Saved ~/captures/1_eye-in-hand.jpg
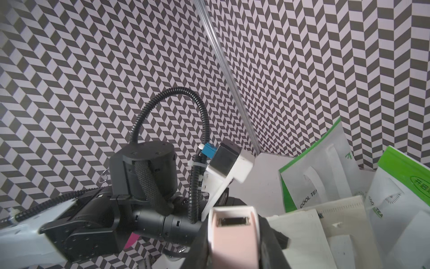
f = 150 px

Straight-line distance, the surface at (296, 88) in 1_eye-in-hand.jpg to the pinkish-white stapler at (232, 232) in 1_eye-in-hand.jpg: 56.7 cm.
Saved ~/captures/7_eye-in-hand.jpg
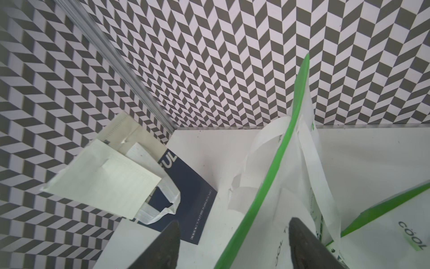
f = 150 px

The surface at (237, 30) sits 33.1 cm from the camera.
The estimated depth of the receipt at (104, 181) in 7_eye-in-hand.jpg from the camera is 20.1 cm.
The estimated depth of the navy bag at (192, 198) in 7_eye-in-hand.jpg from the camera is 34.3 cm.
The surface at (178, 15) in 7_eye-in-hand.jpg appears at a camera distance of 34.3 cm.
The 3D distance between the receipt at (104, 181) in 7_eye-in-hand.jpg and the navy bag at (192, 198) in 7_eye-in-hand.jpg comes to 18.3 cm.
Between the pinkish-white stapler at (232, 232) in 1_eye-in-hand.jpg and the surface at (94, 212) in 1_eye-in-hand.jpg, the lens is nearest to the pinkish-white stapler at (232, 232) in 1_eye-in-hand.jpg.
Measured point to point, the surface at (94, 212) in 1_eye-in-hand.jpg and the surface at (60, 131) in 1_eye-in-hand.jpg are 43.7 cm apart.
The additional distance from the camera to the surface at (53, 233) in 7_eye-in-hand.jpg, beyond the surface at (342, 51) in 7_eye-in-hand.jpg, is 8.7 cm.
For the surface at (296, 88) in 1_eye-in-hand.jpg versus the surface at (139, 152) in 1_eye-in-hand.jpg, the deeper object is the surface at (296, 88) in 1_eye-in-hand.jpg.
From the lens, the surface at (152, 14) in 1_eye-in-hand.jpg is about 53.5 cm away.
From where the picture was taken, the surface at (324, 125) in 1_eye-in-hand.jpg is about 53.4 cm away.
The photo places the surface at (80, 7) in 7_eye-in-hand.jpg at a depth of 38.6 cm.
